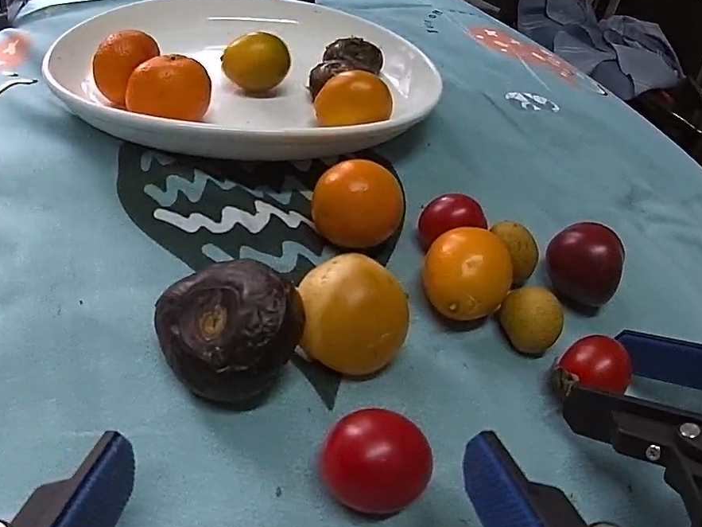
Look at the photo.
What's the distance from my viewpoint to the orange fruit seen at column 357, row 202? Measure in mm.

191 millimeters

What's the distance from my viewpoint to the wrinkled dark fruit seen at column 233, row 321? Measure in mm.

140 millimeters

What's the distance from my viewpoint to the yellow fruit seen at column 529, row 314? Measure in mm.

172 millimeters

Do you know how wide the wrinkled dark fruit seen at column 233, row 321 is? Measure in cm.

4.4 centimeters

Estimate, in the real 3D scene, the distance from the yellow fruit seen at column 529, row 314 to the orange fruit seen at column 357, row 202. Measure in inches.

3.2 inches

